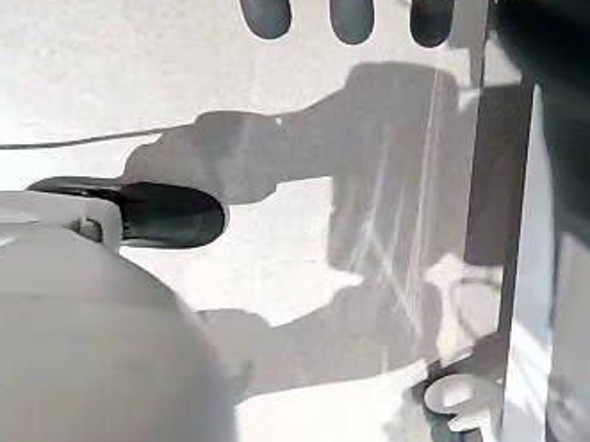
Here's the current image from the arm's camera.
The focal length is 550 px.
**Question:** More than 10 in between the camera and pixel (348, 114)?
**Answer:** yes

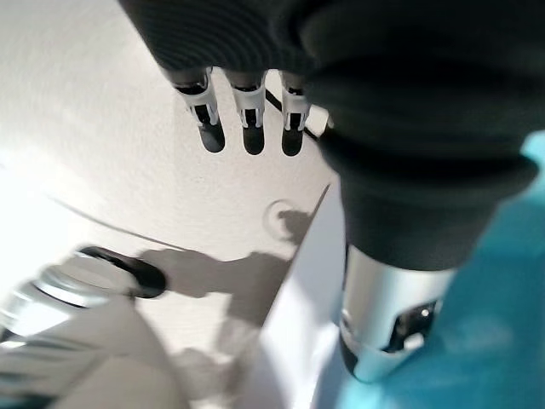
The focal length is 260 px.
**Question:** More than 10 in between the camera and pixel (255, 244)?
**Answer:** yes

